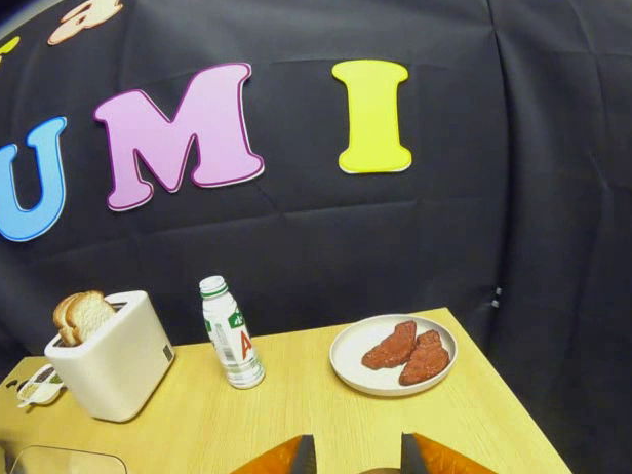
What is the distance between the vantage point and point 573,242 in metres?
0.567

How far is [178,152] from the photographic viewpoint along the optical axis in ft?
2.096

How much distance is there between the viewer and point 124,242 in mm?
658

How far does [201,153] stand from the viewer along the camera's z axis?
0.646 metres

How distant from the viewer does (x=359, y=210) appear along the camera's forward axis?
2.304 ft

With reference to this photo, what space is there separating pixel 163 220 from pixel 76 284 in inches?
12.25

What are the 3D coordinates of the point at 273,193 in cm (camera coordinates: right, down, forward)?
(-8.9, -10.5, 67.7)

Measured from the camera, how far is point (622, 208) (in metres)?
0.447

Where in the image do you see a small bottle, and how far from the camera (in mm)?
(232, 332), 438 mm

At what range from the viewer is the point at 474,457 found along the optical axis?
24.8 centimetres

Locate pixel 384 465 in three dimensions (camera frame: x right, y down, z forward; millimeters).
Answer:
(69, 278, 269)

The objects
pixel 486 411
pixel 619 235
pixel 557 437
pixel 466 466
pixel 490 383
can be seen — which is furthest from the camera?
pixel 557 437

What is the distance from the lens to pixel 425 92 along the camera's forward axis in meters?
0.660

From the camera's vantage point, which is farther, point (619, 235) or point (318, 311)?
point (318, 311)

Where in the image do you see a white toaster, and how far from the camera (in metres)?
(114, 366), 0.391 metres

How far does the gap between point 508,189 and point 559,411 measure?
681 millimetres

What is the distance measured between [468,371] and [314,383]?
235 millimetres

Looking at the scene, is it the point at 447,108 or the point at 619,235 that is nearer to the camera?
the point at 619,235

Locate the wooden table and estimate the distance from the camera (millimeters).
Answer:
[310, 408], 392 millimeters

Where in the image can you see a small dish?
(42, 387)

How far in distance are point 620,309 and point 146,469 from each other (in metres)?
0.912
